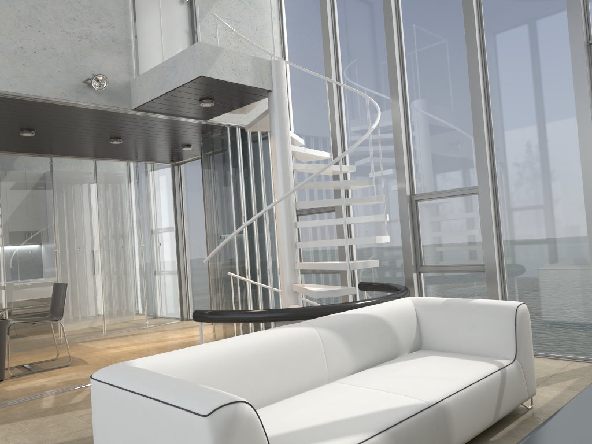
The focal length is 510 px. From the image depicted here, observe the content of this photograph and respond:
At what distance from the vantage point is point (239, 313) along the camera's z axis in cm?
399

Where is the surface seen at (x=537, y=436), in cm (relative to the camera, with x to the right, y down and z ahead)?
(93, 83, 198)

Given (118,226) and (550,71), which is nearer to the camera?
(550,71)

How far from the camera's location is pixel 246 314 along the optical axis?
3961mm

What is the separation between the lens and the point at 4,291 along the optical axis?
686 centimetres

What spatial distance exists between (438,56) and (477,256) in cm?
210

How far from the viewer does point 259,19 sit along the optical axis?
6.70 meters

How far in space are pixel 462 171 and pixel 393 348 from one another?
2.42m

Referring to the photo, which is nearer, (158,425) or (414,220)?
(158,425)

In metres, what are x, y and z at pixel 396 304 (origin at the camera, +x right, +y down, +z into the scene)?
(0.73, 0.60, 3.71)

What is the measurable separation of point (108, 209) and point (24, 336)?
2.15 metres

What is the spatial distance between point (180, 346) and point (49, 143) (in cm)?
310

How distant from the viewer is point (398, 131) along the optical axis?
556 cm

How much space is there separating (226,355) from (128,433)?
0.67m

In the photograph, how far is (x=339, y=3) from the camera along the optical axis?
6.26 metres

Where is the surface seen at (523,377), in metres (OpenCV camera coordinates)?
(1.44, 0.98, 3.24)

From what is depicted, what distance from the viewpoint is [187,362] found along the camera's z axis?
2414mm

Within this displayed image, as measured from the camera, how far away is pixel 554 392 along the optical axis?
3.66 meters

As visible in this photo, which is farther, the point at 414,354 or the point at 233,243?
the point at 233,243

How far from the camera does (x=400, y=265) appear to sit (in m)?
5.73

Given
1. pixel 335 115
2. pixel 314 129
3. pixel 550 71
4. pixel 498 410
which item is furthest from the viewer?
pixel 314 129

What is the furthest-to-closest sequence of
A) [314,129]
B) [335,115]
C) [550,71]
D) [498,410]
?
[314,129] → [335,115] → [550,71] → [498,410]

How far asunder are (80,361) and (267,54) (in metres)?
4.45
